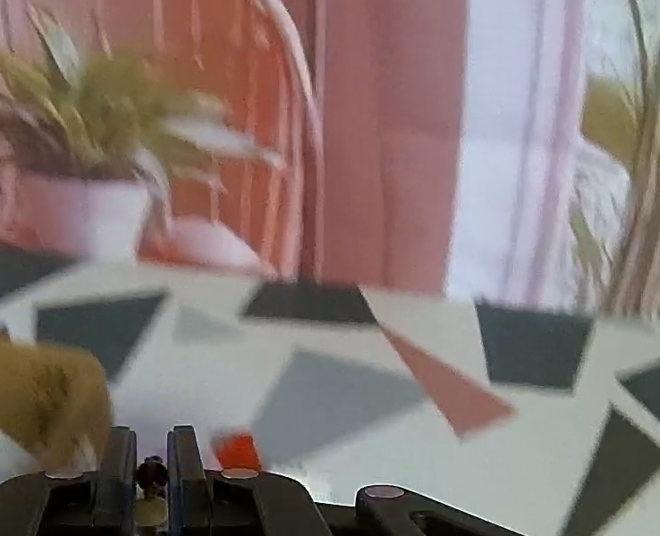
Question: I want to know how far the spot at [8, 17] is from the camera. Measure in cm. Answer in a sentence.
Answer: Its depth is about 52.0 cm.

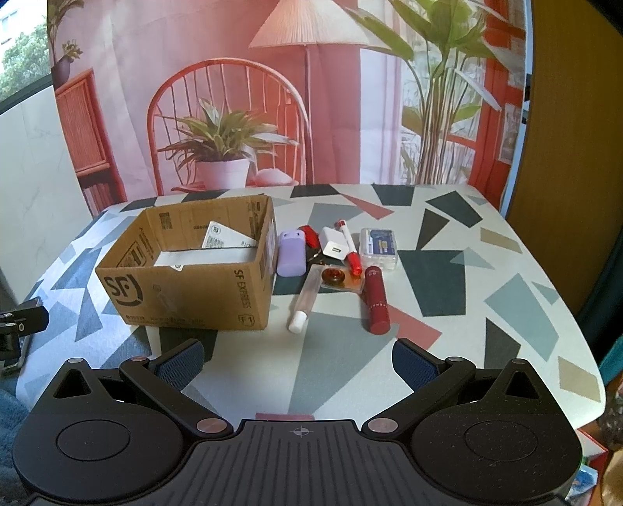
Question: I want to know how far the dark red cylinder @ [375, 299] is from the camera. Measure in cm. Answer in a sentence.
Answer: Its depth is about 34.7 cm.

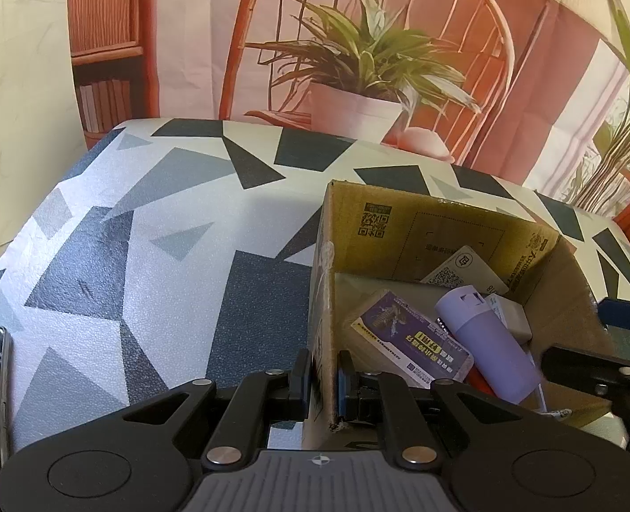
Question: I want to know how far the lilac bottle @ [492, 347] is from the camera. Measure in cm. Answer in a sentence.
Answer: Its depth is about 18.6 cm.

